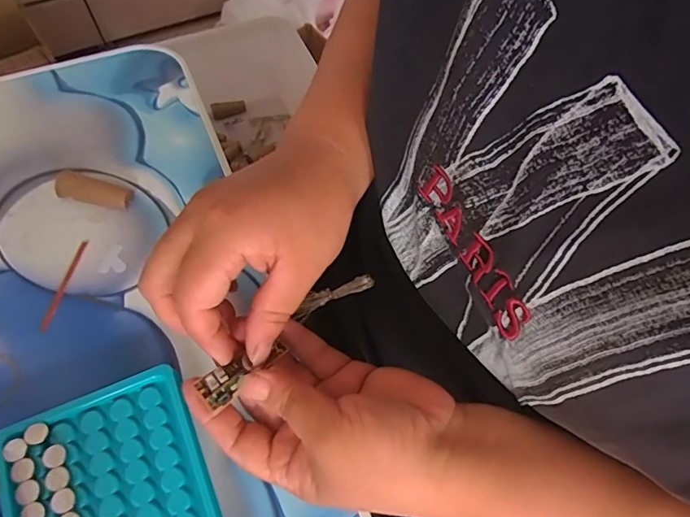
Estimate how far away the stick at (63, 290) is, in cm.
31.4
